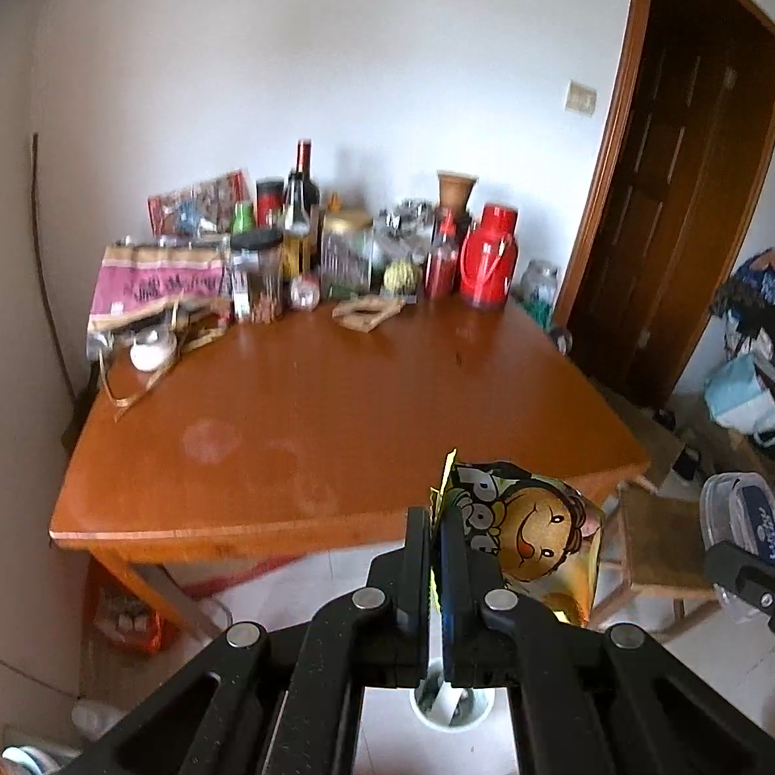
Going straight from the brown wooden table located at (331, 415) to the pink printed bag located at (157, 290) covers 423mm.
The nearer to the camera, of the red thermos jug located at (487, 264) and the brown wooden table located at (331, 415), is the brown wooden table.
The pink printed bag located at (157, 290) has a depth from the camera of 555mm.
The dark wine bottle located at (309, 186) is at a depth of 651mm.
